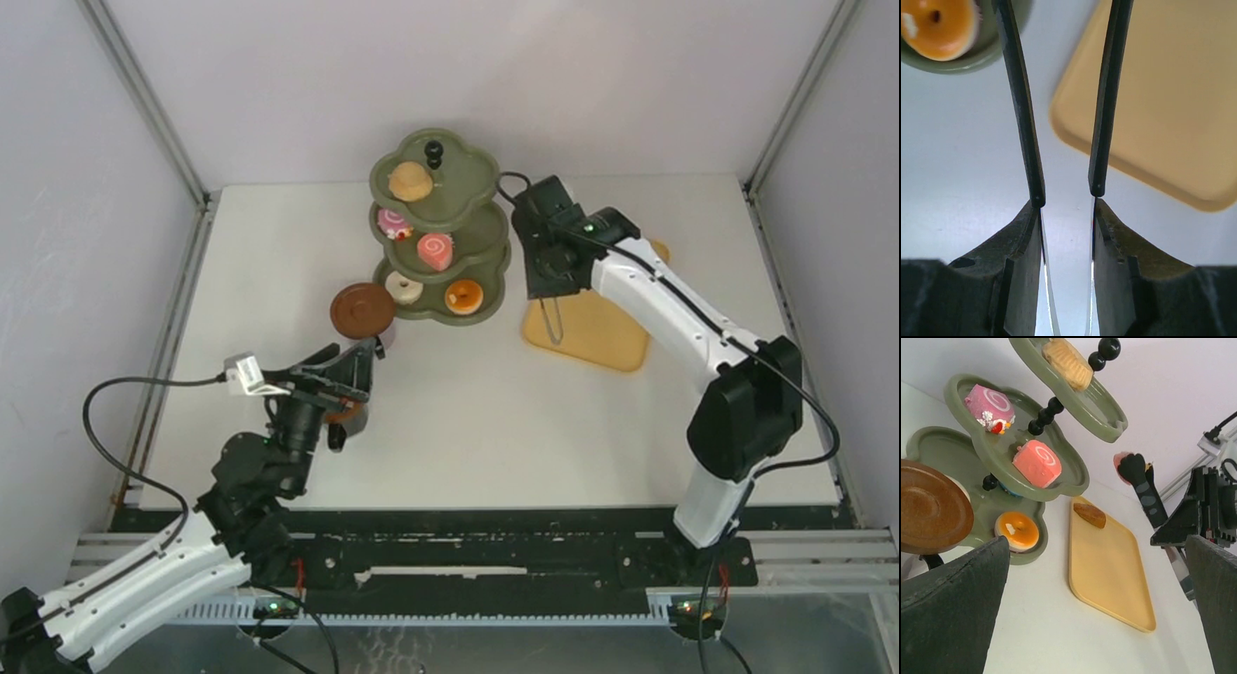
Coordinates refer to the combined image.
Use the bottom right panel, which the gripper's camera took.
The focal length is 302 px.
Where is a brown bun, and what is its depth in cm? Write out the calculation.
Pixel: (1089, 515)
Opposite edges: (1074, 502), (1105, 523)
Span in pixels = √((1105 − 1074)² + (523 − 502)²) = 37 px
Actual span ≈ 9.2 cm
Depth = focal length × actual span ÷ span in pixels = 302 × 9.2 ÷ 37 = 75.1 cm
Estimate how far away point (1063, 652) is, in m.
0.410
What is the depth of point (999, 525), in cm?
44.5
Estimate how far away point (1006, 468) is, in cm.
35.6
